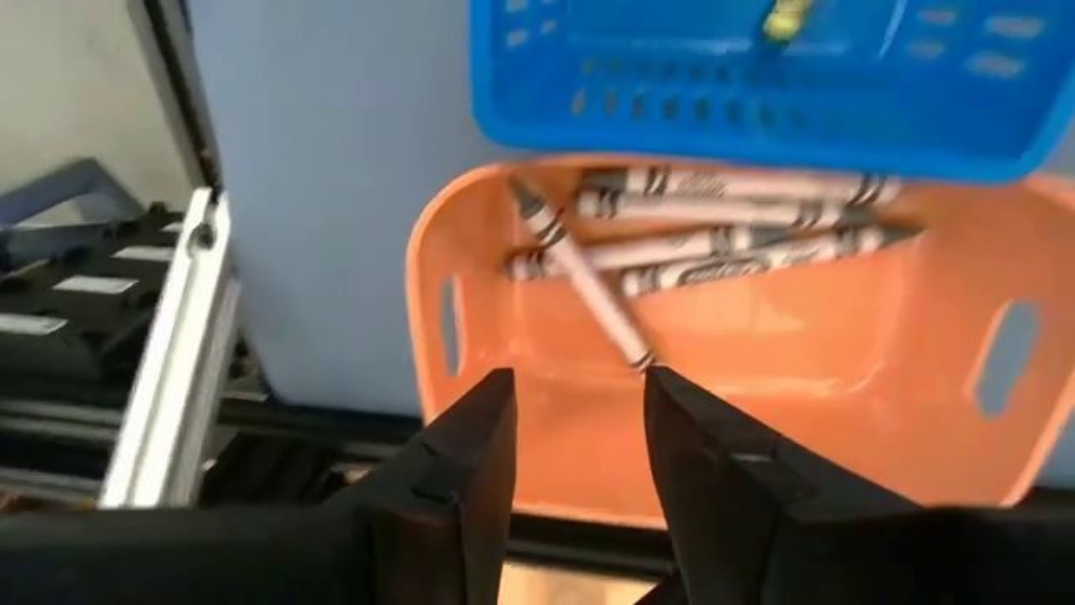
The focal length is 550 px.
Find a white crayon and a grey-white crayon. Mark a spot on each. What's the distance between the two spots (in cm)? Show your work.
White crayon: pixel (598, 204), depth ≈ 17.1 cm
Grey-white crayon: pixel (852, 242), depth ≈ 16.3 cm
Offset in the image plane ≈ 7.6 cm
Depth offset = 17.1 − 16.3 = 0.8 cm
Distance = √(offset in the image plane² + depth offset²) = √(7.6² + 0.8²) = 7.6 cm
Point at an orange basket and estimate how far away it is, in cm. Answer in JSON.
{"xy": [852, 345], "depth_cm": 18.4}
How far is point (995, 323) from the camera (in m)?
0.14
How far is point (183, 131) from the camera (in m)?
0.19
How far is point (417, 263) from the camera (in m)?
0.14
